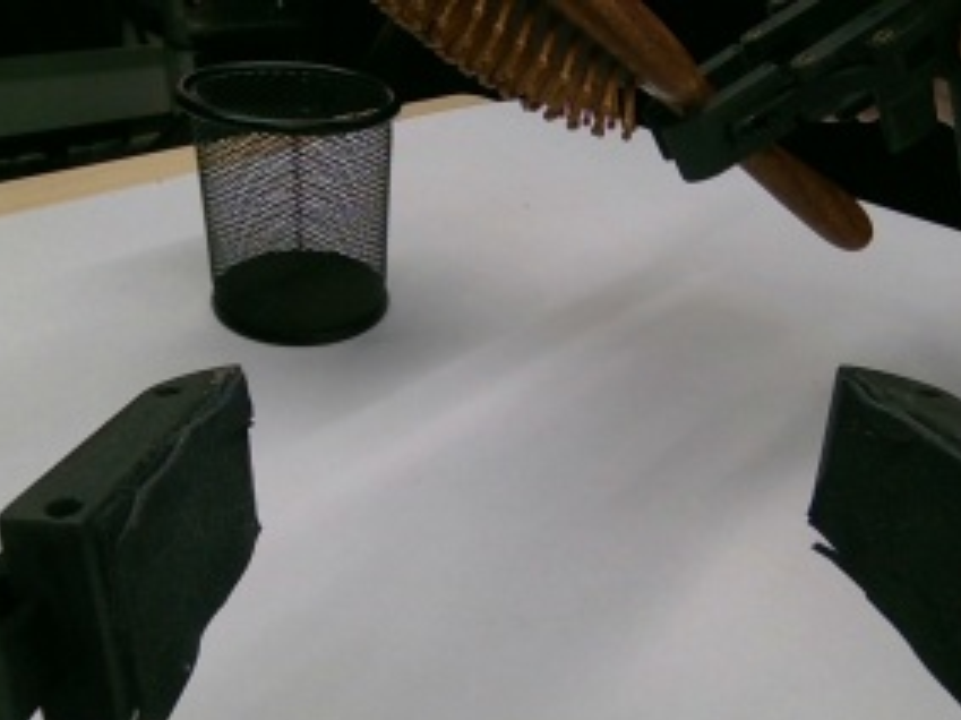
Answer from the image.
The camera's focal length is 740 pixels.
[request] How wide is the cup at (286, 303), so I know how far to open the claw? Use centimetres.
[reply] 7.5 cm
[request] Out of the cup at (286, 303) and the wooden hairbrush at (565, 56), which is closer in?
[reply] The wooden hairbrush
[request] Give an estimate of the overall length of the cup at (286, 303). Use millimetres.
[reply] 128 mm
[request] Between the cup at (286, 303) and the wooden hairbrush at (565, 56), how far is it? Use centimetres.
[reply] 16.4 cm
